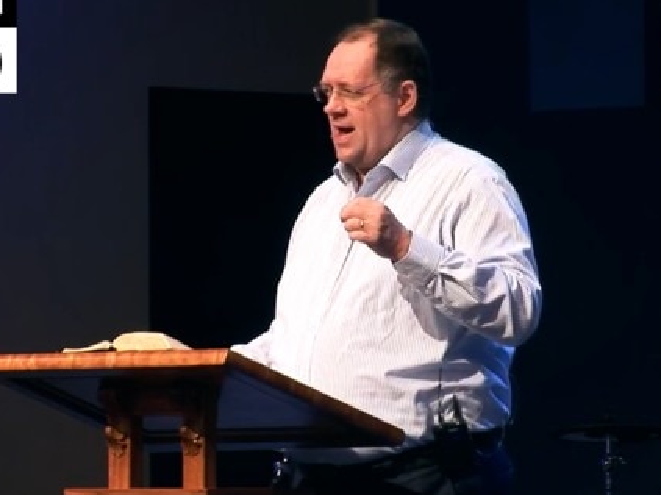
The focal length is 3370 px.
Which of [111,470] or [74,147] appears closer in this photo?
[111,470]

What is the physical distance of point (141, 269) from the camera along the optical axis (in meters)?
11.7

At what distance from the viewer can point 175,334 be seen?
11.4 m

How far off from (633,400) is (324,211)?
612cm

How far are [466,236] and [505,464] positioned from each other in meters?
0.37

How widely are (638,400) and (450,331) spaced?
668cm

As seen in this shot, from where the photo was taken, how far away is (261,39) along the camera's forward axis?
12.0 m

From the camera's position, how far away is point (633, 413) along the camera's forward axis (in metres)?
11.7

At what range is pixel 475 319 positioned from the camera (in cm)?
479

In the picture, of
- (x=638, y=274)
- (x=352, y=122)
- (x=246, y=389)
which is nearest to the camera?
(x=246, y=389)

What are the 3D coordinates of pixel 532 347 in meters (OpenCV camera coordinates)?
(0.70, 0.35, 11.74)

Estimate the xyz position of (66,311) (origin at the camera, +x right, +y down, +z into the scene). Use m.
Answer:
(-0.90, 0.22, 11.49)

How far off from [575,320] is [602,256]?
0.24 meters

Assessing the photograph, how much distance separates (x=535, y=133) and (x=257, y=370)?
7.56 meters

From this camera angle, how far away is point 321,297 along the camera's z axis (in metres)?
5.32

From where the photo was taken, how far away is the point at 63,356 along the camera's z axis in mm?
4239

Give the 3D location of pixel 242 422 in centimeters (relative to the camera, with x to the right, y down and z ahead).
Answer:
(-12, 25, 477)

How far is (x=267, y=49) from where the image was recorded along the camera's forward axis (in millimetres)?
12041

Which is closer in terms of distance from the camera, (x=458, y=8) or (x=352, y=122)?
(x=352, y=122)

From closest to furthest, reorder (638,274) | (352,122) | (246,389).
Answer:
(246,389) → (352,122) → (638,274)

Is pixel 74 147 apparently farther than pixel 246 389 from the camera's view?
Yes

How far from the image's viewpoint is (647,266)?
37.7ft

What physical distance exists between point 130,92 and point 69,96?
225 mm
